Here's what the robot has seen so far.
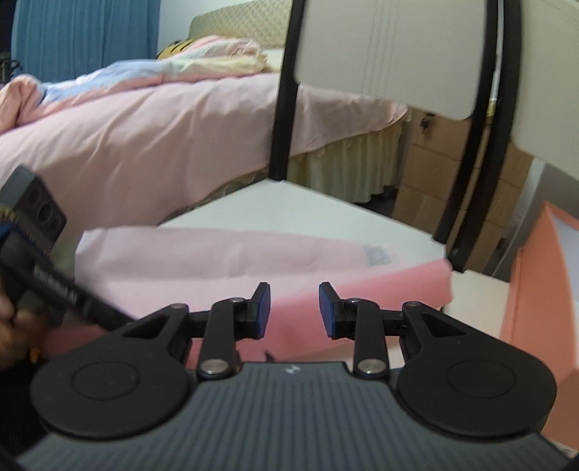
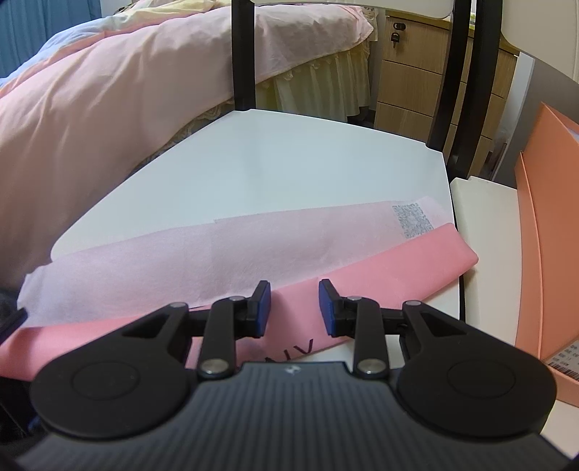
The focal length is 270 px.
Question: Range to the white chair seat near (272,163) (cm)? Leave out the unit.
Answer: 29.3

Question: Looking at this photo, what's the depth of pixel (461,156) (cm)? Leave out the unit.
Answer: 28.3

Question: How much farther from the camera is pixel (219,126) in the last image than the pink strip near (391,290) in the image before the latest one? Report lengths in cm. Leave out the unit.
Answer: 21.3

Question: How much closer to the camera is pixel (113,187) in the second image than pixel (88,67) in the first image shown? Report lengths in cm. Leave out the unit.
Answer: 156.8

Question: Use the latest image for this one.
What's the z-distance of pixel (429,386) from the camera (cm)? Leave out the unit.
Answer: 4.5

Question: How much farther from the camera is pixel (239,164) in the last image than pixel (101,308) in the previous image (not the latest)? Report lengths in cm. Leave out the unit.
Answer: 11.6

